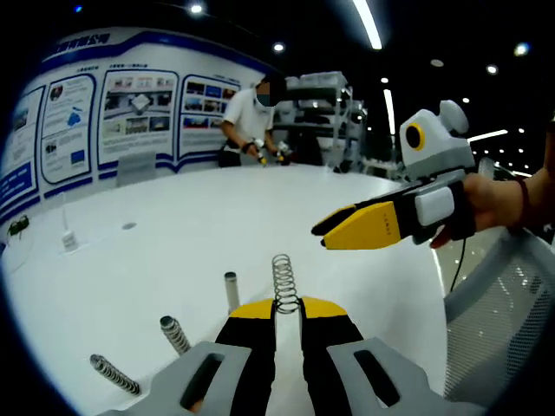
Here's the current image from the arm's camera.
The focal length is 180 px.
Of the point at (299, 123) and the person at (247, 120), the more distant from the viewpoint is the point at (299, 123).
Between the point at (184, 74) and the bare pin at (232, 290), the one lying at greater depth is the point at (184, 74).
The Euclidean distance from the bare pin at (232, 290) to the person at (247, 120) measures 1.45 m.
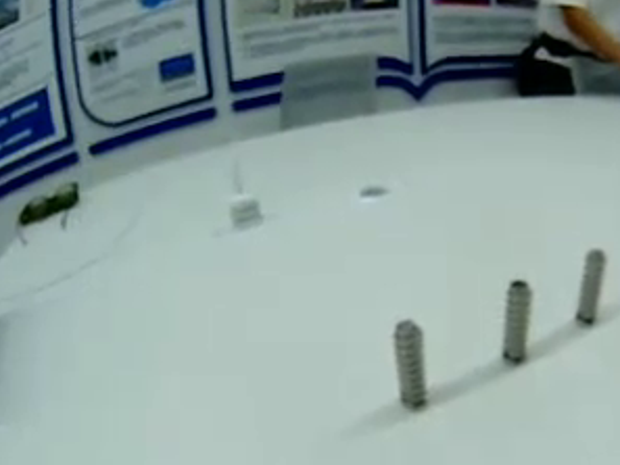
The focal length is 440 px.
Of the point at (502, 201) and the point at (291, 303), the more distant from the viewpoint is the point at (502, 201).
Between the point at (545, 107) and the point at (610, 368), the one lying at greater depth is the point at (545, 107).
The Euclidean distance from the point at (606, 234) to the point at (291, 303) measures 0.32 m.
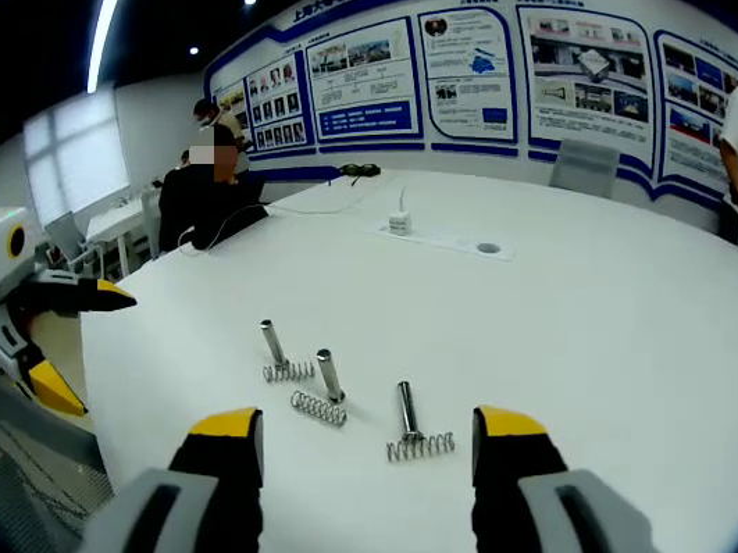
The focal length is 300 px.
Of the point at (463, 128) and the pins at (330, 373), the more distant from the viewpoint is the point at (463, 128).
Between the point at (205, 382) and the point at (394, 163), the one lying at greater depth is the point at (394, 163).
The Euclidean distance from the pins at (330, 373) to the point at (367, 145) measures 2.61 m.
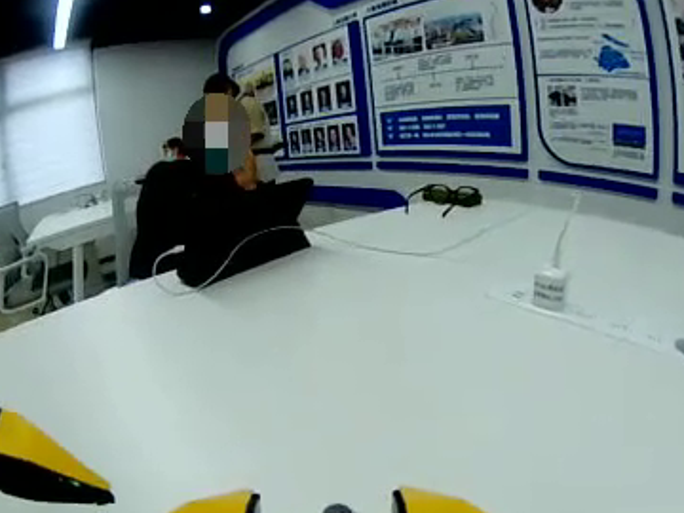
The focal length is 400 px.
Of the point at (462, 4) and the point at (137, 485), the more distant from the viewpoint is the point at (462, 4).
Between the point at (78, 447) and the point at (384, 320), the one lying at greater depth is the point at (384, 320).
The Euclidean distance from the point at (360, 396) to the point at (255, 90) measures 4.20 m.
